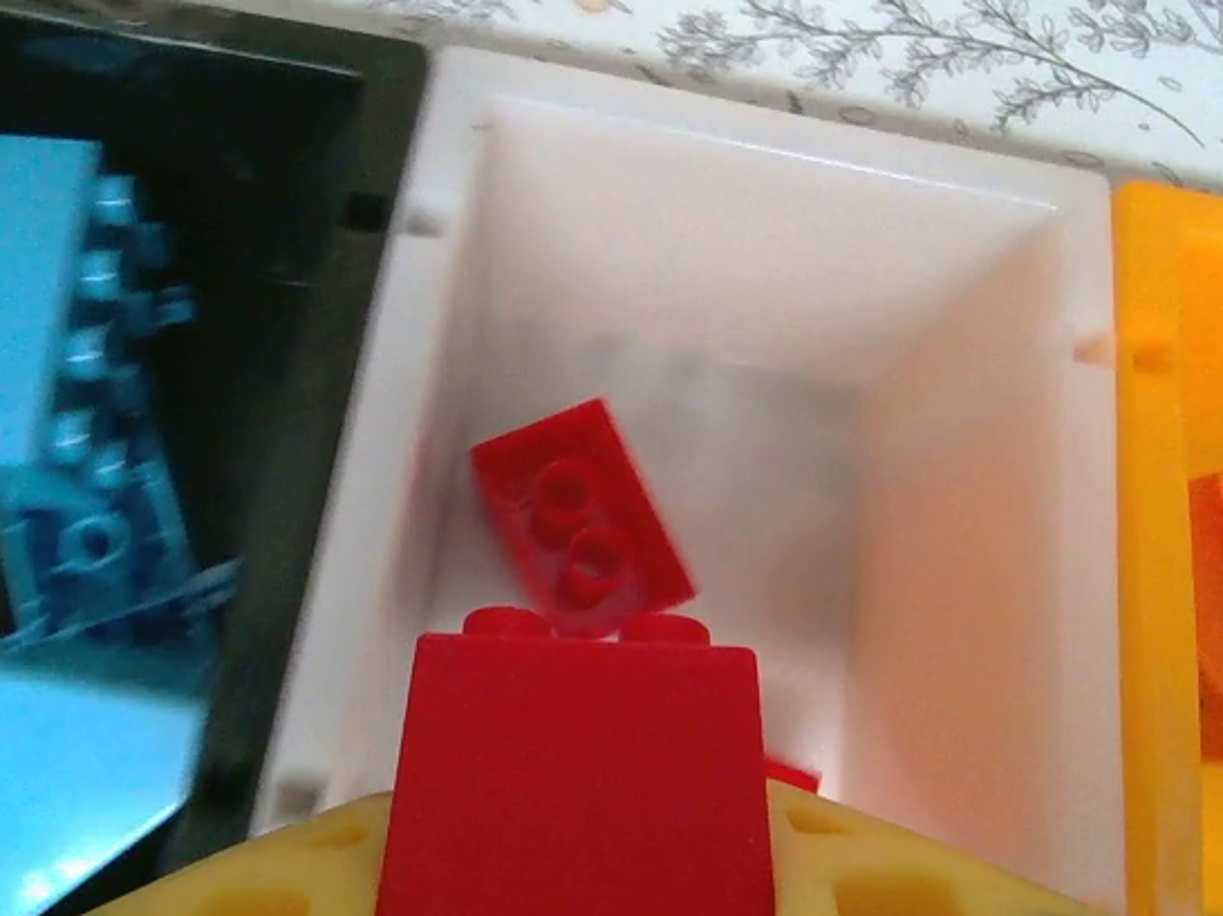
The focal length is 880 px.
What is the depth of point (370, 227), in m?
0.139
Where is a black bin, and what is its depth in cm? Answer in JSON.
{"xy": [171, 54], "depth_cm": 14.7}
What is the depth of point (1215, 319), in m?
0.175
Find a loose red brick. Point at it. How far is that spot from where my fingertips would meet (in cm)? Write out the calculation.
Where the fingertips would meet: pixel (568, 834), depth ≈ 9.3 cm
Loose red brick: pixel (579, 513), depth ≈ 18.5 cm
Ahead = object depth - fingertip depth = 18.5 - 9.3 = 9.2 cm
Right of the fingertips ≈ 0.3 cm
Down from the fingertips ≈ -3.3 cm
Distance = sqrt(ahead^2 + right^2 + down^2) = sqrt(9.2^2 + 0.3^2 + (-3.3)^2) = 9.8 cm
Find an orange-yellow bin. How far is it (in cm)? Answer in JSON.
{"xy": [1179, 639], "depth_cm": 13.0}
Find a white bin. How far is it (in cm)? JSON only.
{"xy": [731, 144], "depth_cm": 15.0}
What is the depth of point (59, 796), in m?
0.132
